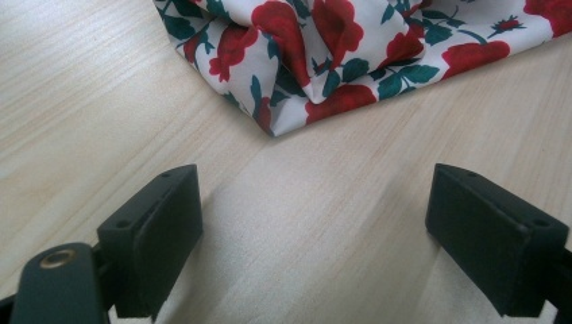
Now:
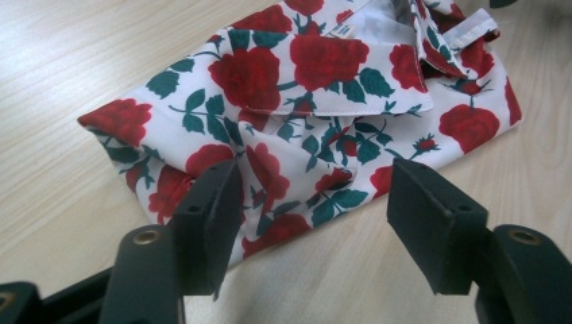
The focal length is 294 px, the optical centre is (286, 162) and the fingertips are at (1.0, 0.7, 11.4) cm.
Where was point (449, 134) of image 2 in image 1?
[538, 13]
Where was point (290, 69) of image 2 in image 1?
out of view
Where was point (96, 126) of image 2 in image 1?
out of view
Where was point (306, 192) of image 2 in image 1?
[377, 52]
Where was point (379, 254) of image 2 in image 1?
[449, 130]
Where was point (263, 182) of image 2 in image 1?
[331, 43]
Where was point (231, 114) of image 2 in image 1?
out of view
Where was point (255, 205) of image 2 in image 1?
[318, 73]
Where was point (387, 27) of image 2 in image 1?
out of view
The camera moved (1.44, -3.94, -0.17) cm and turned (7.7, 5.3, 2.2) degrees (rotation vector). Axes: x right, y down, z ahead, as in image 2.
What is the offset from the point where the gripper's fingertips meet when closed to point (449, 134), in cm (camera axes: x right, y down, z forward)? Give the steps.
Match in image 1: (538, 13)
Lens distortion: small
Corrected for the turn = (538, 13) rotated by (-7.7, -5.3, -2.2) degrees = (478, 60)
Shift in y = 60 - 134 = -74 px
Pixels from centre = 60 - 162 = -102 px
Depth = (focal length * move down - pixels from centre * move ahead) / shift = (294 * (-3.94) - (-102) * (-0.17)) / (-74) = (-1158.36 - 17.34) / (-74) = -1175.7 / (-74) = 15.9 cm
Right of the camera = (x - centre x) * depth / focal length = (449 - 286) * 15.9 / 294 = 8.8 cm
Down from the camera = (y - centre y) * depth / focal length = (134 - 162) * 15.9 / 294 = -1.5 cm
Offset = (right, down, depth) - fingertips = (8.8, -1.5, 15.9) - (1.0, 0.7, 11.4) = (7.8, -2.2, 4.5) cm
Between the fingers? no
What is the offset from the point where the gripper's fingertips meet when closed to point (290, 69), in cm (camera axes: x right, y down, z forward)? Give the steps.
Match in image 1: out of view, so can't triangulate
Depth by eye ≈ 15.9 cm
Right of the camera = (x - centre x) * depth / focal length = (290 - 286) * 15.9 / 294 = 0.2 cm
Down from the camera = (y - centre y) * depth / focal length = (69 - 162) * 15.9 / 294 = -5.0 cm
Offset = (right, down, depth) - fingertips = (0.2, -5.0, 15.9) - (1.0, 0.7, 11.4) = (-0.8, -5.7, 4.5) cm
Between the fingers? no
